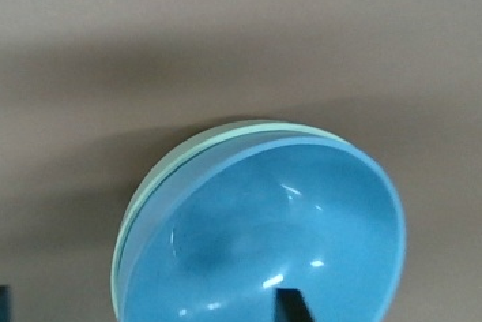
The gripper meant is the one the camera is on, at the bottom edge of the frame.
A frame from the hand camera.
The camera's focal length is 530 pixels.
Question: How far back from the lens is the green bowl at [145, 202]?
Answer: Approx. 23.7 centimeters.

